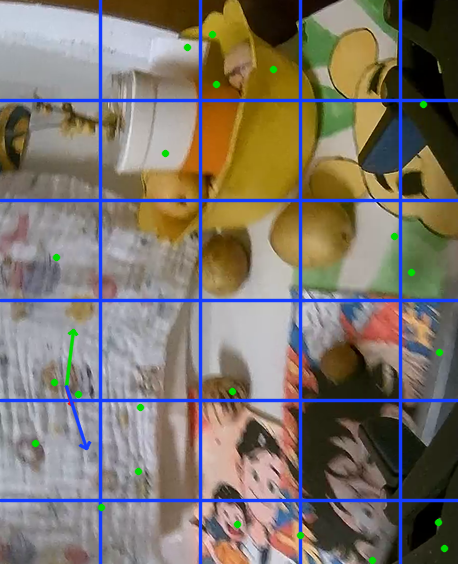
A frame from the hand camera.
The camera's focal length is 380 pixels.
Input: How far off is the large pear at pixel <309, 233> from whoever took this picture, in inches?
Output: About 9.7 inches.
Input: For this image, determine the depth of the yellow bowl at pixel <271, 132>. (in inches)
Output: About 9.8 inches.
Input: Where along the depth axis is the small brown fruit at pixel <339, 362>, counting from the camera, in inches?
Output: About 9.9 inches.
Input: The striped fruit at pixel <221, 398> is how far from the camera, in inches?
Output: About 13.9 inches.
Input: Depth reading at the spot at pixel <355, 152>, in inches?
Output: About 10.4 inches.
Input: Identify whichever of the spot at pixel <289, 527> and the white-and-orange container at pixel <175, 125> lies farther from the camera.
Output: The spot at pixel <289, 527>.
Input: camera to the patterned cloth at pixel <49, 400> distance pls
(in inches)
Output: About 13.4 inches.
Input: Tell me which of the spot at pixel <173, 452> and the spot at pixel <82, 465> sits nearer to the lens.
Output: The spot at pixel <82, 465>.
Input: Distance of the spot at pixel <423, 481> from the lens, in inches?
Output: About 2.4 inches.
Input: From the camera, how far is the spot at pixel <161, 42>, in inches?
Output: About 11.2 inches.
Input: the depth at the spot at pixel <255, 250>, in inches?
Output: About 14.8 inches.
